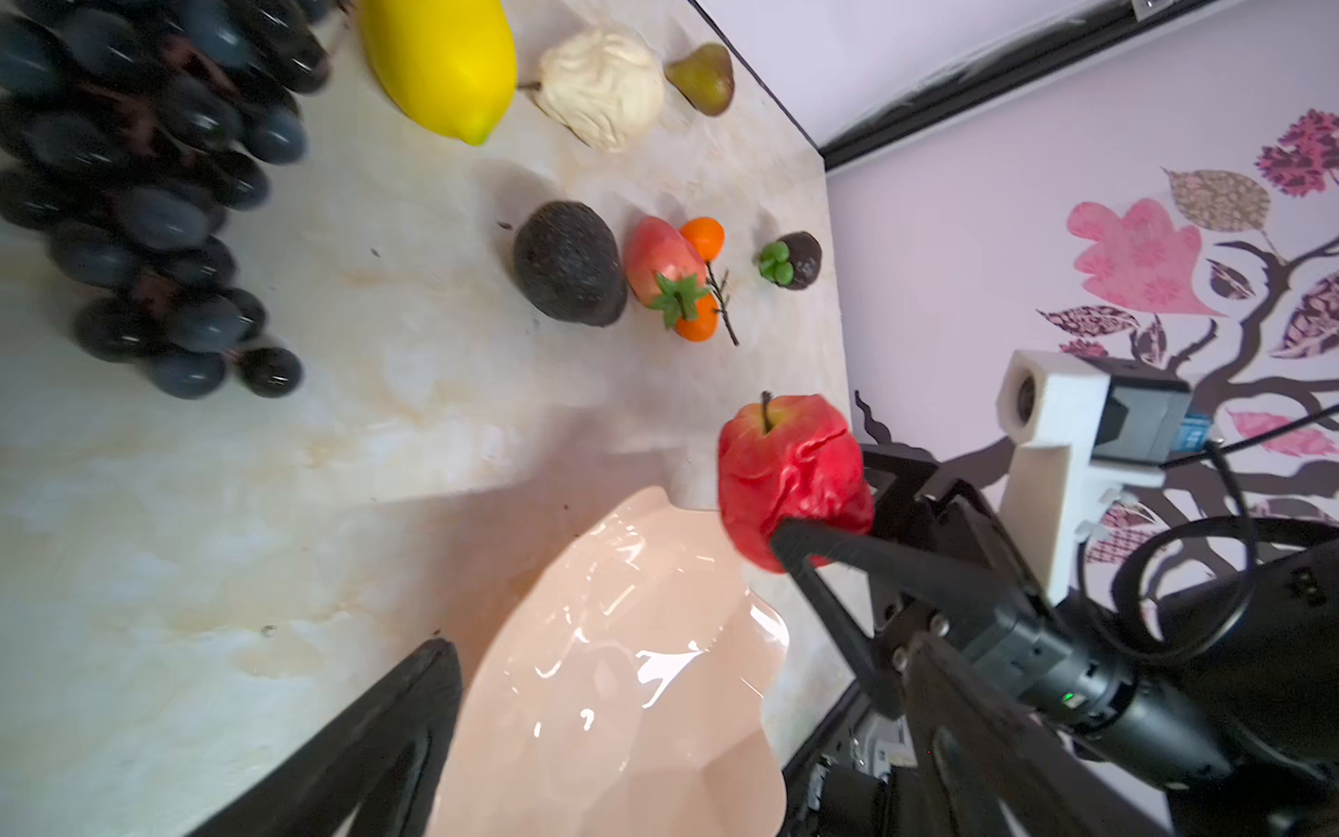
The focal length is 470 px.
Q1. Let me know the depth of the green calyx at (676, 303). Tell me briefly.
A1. Approximately 0.334 meters.

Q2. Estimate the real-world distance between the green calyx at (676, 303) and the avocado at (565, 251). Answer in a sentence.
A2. They're about 0.112 meters apart.

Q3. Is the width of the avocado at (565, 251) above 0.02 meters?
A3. yep

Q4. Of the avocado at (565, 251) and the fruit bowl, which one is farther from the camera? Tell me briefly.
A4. The fruit bowl, I'd say.

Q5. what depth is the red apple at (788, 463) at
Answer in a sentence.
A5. It's 0.194 meters away.

